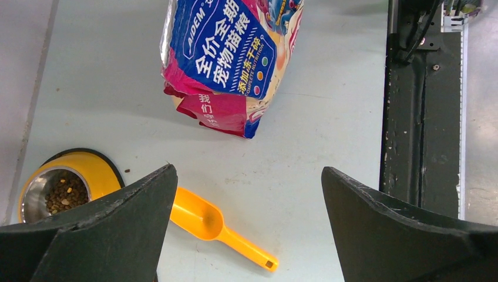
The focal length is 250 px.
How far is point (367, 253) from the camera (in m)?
0.09
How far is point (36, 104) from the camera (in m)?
0.54
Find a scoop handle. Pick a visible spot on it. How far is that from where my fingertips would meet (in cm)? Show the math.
Where the fingertips would meet: at (246, 171), depth ≈ 14.9 cm
Scoop handle: at (229, 237), depth ≈ 41.8 cm
Forward = object depth − fingertip depth = 41.8 − 14.9 = 26.9 cm
Right of the fingertips ≈ -3.3 cm
Down from the fingertips ≈ 14.2 cm
Straight-line distance = √(forward² + right² + down²) = √(26.9² + (-3.3)² + 14.2²) = 30.6 cm
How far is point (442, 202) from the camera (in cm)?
41.8
